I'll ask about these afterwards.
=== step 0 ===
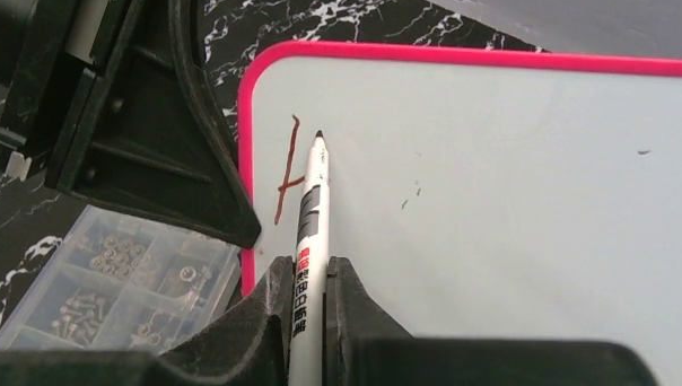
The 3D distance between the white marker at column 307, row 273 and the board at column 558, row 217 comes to 0.12 meters.
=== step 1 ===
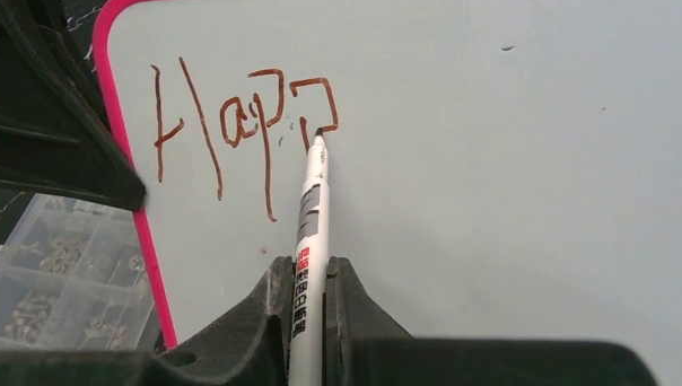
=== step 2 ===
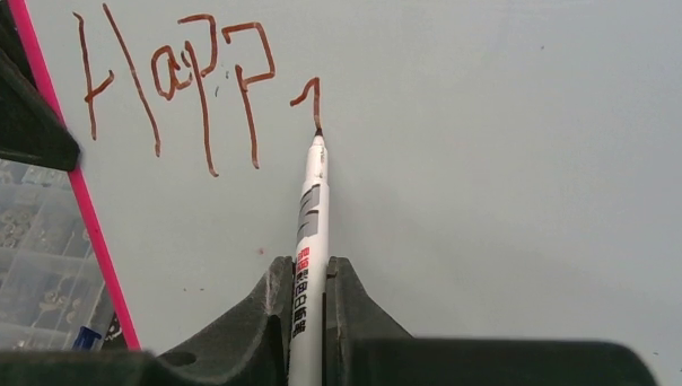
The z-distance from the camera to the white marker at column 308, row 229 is 0.15 meters.
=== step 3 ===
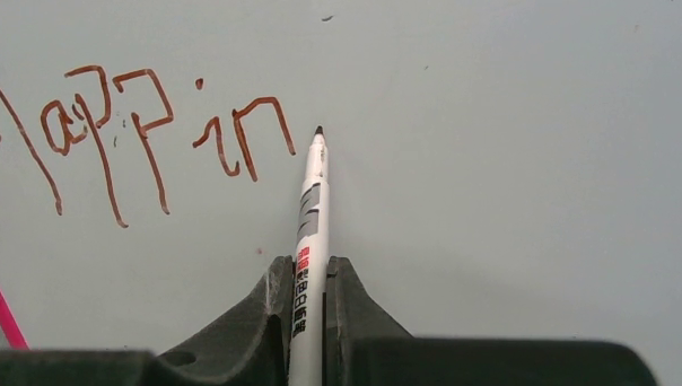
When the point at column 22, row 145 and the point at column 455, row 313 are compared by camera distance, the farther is the point at column 455, row 313.
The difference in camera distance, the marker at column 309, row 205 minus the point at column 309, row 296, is 0.04 meters.
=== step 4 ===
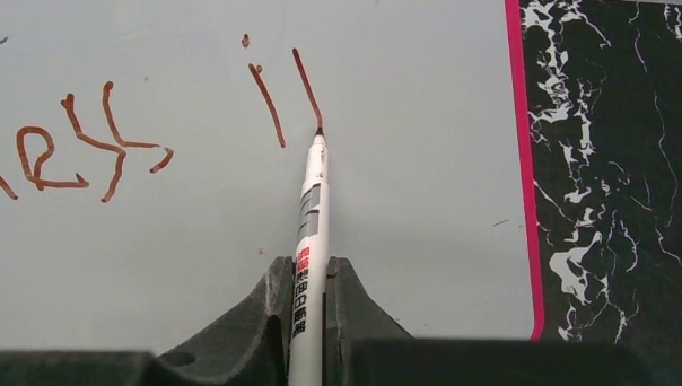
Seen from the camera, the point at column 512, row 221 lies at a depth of 0.24 meters.
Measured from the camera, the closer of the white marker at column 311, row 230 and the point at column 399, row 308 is the white marker at column 311, row 230.
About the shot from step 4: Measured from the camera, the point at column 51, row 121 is 0.16 meters away.
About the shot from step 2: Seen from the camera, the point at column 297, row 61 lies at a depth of 0.19 meters.
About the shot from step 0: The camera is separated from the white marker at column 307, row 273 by 0.14 meters.
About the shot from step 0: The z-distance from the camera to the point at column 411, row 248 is 0.21 meters.
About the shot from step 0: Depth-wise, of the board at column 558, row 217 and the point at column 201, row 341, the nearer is the point at column 201, row 341.
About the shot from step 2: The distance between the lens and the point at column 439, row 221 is 0.21 meters.
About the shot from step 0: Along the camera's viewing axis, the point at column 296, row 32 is 0.58 meters out.
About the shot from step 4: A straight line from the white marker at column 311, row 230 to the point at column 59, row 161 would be 0.09 meters long.
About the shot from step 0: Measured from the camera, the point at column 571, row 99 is 0.18 meters away.
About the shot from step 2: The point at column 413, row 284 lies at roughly 0.22 meters from the camera.
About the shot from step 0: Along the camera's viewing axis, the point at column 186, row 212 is 0.20 meters out.
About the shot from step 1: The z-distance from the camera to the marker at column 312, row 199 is 0.16 meters.
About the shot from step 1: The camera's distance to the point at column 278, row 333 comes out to 0.09 meters.
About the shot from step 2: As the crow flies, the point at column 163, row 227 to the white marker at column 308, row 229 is 0.09 meters.
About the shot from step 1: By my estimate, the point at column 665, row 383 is 0.22 meters from the camera.
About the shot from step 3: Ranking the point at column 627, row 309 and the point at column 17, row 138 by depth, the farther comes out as the point at column 627, row 309.
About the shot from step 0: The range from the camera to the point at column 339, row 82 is 0.19 meters.
